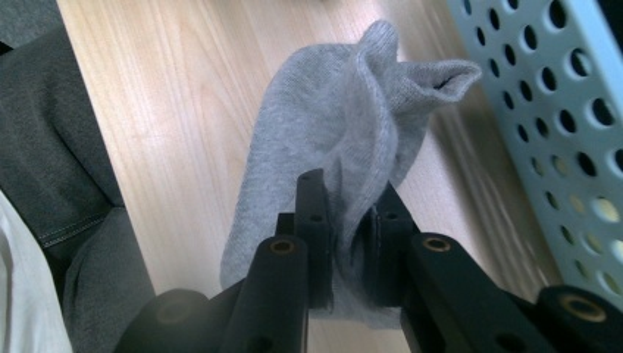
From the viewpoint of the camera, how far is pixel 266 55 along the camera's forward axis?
0.173m

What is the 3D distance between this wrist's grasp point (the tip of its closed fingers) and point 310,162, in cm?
3.1

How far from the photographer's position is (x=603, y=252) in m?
0.109

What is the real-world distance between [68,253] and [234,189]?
22.1 cm

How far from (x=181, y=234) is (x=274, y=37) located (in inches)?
4.74

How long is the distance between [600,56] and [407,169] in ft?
0.270

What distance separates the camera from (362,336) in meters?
0.164

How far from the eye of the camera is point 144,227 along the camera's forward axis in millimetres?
183

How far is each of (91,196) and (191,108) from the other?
0.650 feet

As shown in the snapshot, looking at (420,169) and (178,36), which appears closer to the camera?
(420,169)

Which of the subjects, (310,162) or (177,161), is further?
(177,161)

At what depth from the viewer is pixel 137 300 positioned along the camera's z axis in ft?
0.893

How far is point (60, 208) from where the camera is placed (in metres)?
0.285

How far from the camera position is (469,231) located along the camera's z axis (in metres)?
0.157

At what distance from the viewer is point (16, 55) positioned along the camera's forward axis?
288 mm

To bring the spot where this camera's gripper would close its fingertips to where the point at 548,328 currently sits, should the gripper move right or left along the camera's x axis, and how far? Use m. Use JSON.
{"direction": "right", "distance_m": 0.032}

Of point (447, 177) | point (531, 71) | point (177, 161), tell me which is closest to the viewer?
point (531, 71)

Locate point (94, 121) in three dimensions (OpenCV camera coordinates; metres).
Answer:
(-0.195, -0.049, 0.287)

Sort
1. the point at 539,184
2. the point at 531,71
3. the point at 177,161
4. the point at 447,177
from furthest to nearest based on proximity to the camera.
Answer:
1. the point at 177,161
2. the point at 447,177
3. the point at 539,184
4. the point at 531,71

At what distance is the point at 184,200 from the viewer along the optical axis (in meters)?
0.180

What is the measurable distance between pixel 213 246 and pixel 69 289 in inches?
7.57

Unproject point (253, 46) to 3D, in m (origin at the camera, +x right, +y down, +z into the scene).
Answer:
(-0.031, -0.071, 0.174)

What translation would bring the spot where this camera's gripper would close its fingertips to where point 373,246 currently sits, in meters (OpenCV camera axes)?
(0.007, 0.011, -0.034)

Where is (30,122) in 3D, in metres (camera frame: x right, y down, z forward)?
(-0.243, -0.046, 0.275)

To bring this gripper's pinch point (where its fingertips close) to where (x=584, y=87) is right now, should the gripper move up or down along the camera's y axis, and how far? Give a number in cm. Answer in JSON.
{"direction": "up", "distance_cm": 3.1}

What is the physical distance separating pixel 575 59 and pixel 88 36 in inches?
9.36

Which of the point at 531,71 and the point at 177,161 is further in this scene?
the point at 177,161
